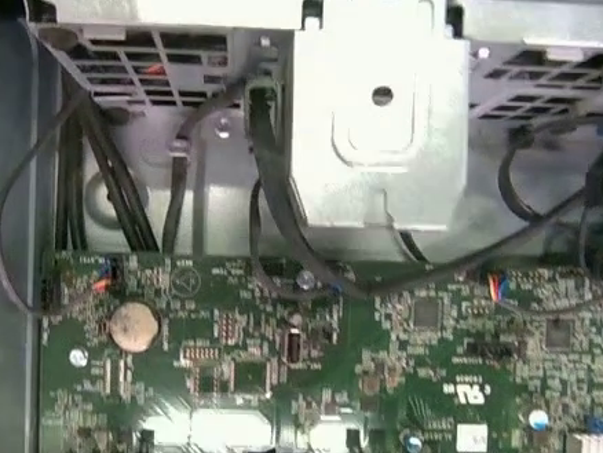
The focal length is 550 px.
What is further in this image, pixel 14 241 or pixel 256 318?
pixel 256 318

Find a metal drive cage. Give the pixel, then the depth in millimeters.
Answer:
(379, 109), 154 millimeters

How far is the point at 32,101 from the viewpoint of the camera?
0.702 feet

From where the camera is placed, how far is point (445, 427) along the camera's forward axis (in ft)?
0.78

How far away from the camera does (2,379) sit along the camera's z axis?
0.19 metres

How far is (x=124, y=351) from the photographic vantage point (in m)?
0.22

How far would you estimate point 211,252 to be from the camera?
0.24 m

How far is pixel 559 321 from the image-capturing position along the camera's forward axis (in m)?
0.24

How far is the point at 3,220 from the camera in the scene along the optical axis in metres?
0.19

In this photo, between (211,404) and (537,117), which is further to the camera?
(537,117)

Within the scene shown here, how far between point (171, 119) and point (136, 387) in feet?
0.39

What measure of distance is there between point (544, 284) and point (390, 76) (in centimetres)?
13.9

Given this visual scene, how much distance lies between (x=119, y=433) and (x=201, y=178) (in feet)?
0.38

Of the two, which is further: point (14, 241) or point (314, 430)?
point (314, 430)

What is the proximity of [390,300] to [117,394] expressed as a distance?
0.405ft

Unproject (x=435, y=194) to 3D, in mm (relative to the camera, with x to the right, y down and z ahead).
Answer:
(36, -8, 155)

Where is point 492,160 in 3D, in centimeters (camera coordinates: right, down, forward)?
(8.6, -3.0, 26.0)

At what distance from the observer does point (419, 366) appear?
0.779ft
